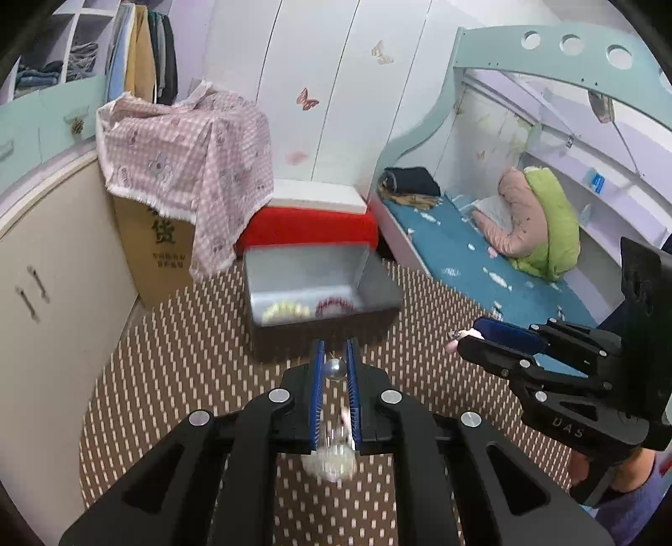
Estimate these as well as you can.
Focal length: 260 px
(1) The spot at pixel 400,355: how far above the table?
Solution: around 0.0 cm
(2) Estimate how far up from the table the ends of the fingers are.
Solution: around 11.6 cm
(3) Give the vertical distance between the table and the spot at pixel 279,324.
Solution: around 6.3 cm
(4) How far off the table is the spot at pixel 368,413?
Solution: around 14.6 cm
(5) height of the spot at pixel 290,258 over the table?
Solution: around 5.8 cm
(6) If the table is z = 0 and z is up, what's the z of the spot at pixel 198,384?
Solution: around 0.0 cm
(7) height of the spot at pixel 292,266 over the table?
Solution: around 4.6 cm
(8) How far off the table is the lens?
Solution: around 22.5 cm
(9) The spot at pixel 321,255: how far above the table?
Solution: around 5.9 cm
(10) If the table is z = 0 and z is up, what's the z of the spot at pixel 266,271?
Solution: around 4.2 cm
